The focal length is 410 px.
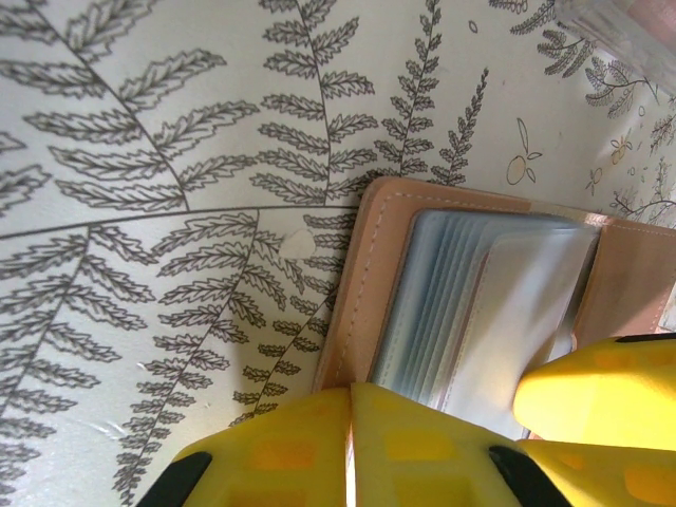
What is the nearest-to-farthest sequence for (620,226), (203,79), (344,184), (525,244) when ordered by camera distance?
(203,79) → (344,184) → (525,244) → (620,226)

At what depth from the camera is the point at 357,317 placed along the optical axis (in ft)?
0.28

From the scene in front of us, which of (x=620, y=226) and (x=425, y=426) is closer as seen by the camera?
(x=425, y=426)

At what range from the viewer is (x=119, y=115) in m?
0.05

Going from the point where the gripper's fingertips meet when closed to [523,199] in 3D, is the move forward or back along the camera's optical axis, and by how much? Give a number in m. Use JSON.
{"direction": "forward", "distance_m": 0.021}

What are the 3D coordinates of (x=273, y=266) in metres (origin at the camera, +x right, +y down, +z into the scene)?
(-0.012, 0.002, 0.074)

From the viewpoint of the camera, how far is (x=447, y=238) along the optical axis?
0.286 ft

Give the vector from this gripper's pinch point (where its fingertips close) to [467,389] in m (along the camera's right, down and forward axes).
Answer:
(0.031, 0.001, 0.014)

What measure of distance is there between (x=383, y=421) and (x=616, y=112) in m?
0.13

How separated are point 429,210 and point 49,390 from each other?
0.07 metres

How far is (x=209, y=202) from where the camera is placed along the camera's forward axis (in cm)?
6.3

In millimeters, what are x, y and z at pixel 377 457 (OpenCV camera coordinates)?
(5, 30, 61)

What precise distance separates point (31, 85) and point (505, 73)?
90 mm

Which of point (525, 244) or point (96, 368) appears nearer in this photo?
point (96, 368)

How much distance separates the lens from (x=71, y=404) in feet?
0.20

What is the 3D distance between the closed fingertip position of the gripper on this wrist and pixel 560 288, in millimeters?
78

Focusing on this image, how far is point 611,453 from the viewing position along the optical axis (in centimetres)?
8.6

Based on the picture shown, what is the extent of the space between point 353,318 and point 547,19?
8.5 cm

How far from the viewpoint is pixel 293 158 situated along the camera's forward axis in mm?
69

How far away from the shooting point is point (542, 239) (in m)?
0.11

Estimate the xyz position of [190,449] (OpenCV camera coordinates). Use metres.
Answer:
(-0.024, 0.031, 0.065)

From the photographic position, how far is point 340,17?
0.07m

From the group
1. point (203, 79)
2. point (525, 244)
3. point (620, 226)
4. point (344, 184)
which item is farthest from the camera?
point (620, 226)

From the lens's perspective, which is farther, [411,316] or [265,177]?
[411,316]

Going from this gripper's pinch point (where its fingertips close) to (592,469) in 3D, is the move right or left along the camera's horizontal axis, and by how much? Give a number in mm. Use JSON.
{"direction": "right", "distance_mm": 49}

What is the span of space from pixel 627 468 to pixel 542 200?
0.07 m

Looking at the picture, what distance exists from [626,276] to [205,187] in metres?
0.17
